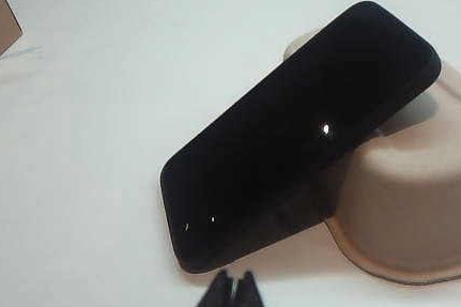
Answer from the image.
Keeping the gripper fixed, to line up with it the beige pulp tray @ <442, 179> would have to be pushed in this view to the left.
The side of the image the beige pulp tray @ <442, 179> must move toward to reach the phone is the left.
In image terms, the vertical direction the phone must move to reach the beige pulp tray @ <442, 179> is down.
